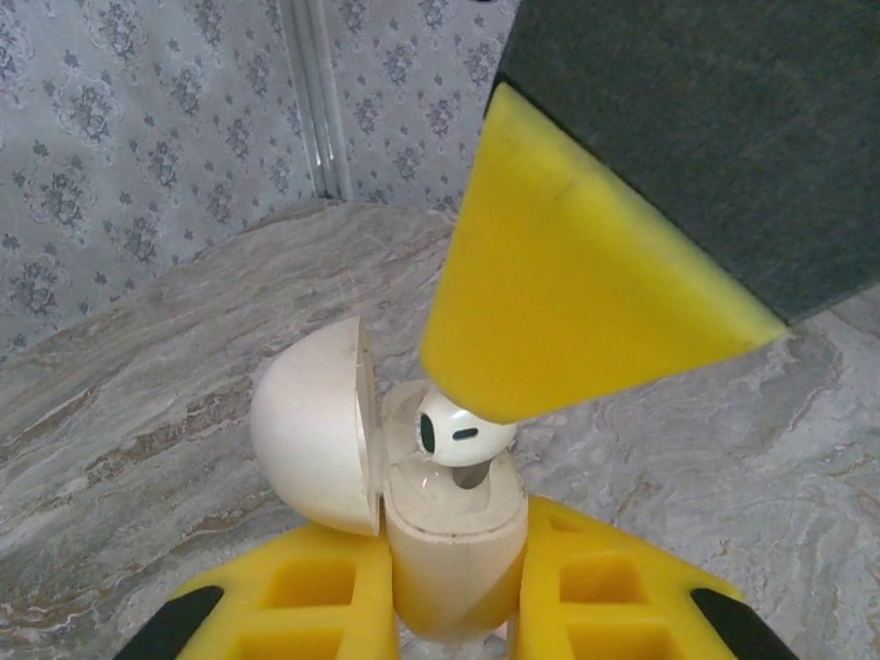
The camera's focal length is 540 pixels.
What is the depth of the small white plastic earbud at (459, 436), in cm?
7.3
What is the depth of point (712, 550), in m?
0.267
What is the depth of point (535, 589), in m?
0.063
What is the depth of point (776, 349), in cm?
40.2
